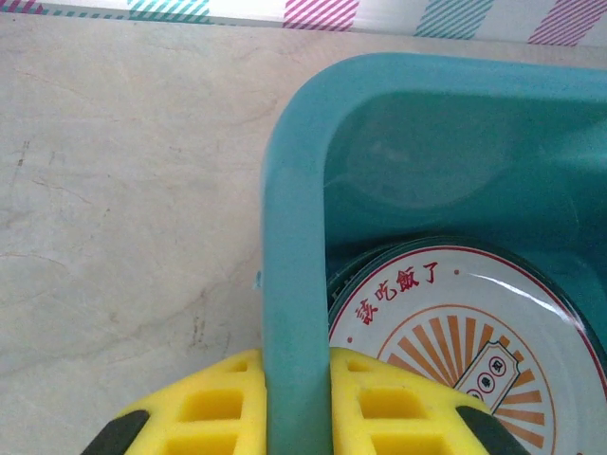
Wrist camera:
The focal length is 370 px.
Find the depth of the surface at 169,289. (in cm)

27.5 cm.

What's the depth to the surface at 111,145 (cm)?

32.4 cm.

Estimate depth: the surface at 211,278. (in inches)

11.2 in.

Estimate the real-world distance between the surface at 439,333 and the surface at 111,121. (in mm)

320 mm.

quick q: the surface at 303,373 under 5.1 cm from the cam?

No.

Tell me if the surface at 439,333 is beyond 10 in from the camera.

No.

